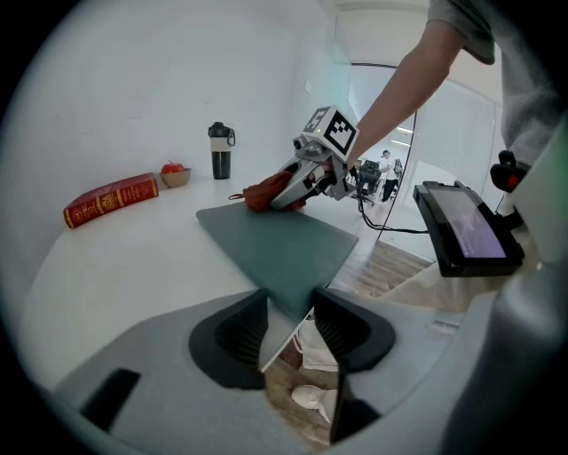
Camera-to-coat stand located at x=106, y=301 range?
I don't see any coat stand in this image.
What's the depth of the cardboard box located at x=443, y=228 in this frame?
This photo doesn't show any cardboard box.
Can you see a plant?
Nope
